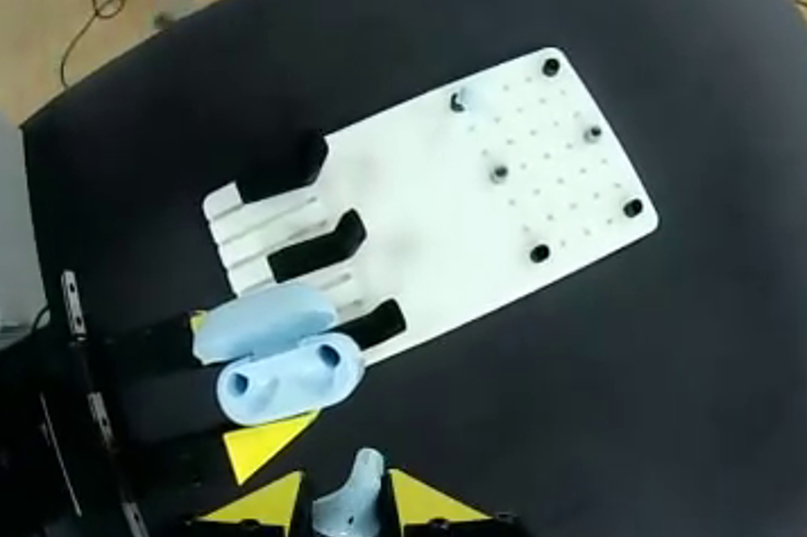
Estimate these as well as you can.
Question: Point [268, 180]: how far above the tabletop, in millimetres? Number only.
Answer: 33

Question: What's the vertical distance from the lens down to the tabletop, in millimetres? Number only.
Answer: 319

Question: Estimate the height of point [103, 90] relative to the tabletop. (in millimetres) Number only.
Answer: 0

